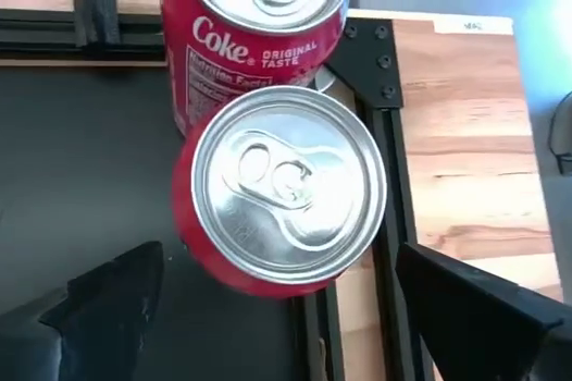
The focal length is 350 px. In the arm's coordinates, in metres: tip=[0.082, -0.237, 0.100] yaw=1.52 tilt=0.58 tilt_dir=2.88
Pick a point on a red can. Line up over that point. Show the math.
Red can: pixel (276, 196)
Going straight down, the gripper lands at: (279, 257)
Gap right in the image ≈ -0.004 m
Gap up in the image ≈ 0.017 m
Image right, in the arm's axes = (cos(yaw), sin(yaw)) = (cos(1.52), sin(1.52)) = (0.051, 0.999)
Image up, in the arm's axes = (-sin(yaw), cos(yaw)) = (-0.999, 0.051)
Move = gap right × image right + gap up × image up = -0.004 × (0.051, 0.999) + 0.017 × (-0.999, 0.051) = (-0.017, -0.003) m
New position = tip + move = (0.082, -0.237) + (-0.017, -0.003) = (0.065, -0.240) m
Length of the move = √((-0.017)² + (-0.003)²) = 0.017 m
Lined up already (within 0.02 m)? 0.017 < 0.02, so yes
